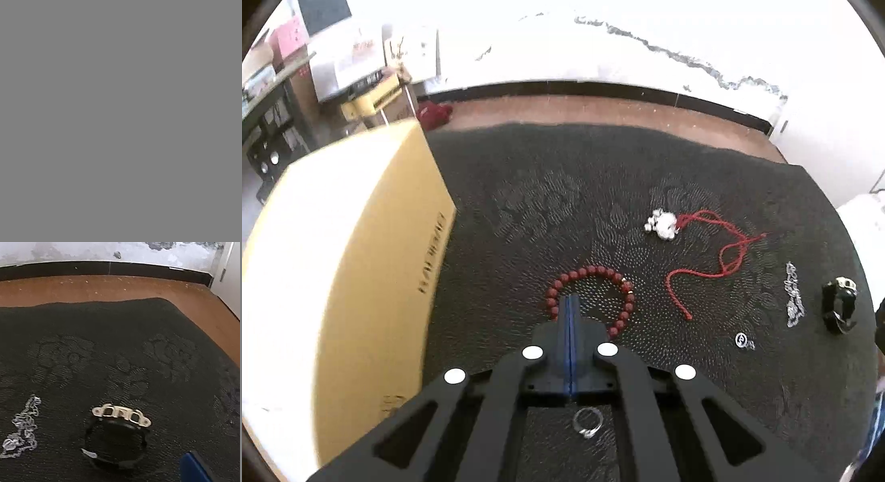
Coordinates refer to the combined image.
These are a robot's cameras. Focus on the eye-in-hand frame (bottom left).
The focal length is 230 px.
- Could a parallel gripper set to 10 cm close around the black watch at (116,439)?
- yes
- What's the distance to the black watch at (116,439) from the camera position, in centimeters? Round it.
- Looks like 21 cm.
